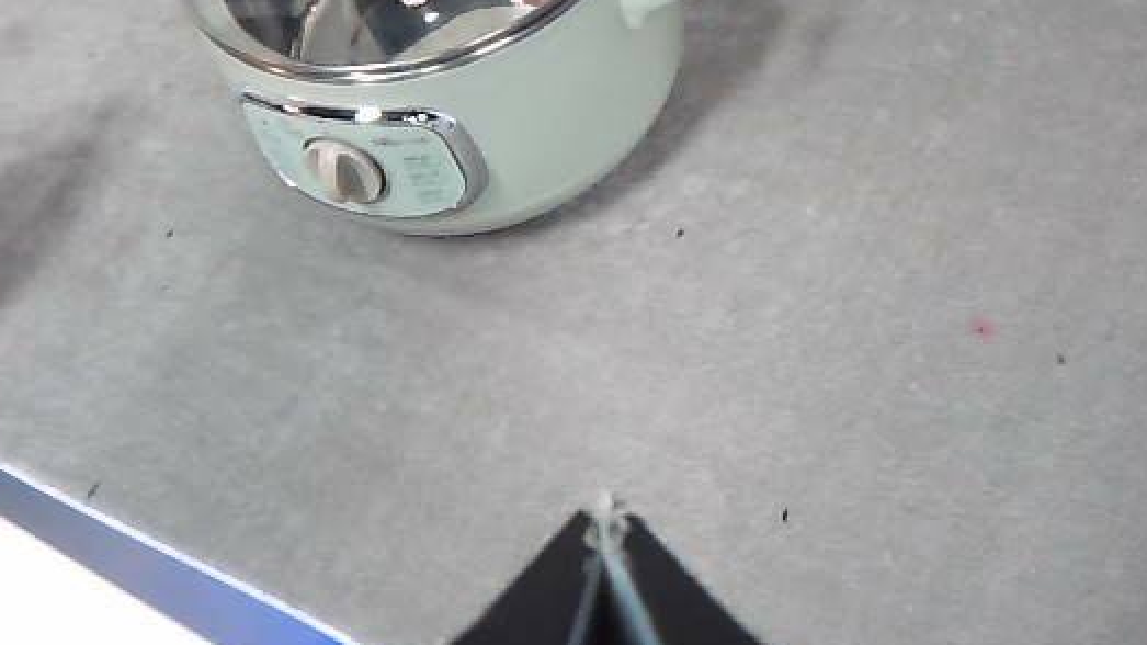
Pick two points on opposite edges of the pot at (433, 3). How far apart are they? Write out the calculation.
True span ≈ 22.9 cm
Opposite edges: (196, 26), (680, 26)
Span in pixels = 680 − 196 = 484 px
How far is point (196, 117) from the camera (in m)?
0.61
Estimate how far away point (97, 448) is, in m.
0.51
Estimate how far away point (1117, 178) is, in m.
0.50
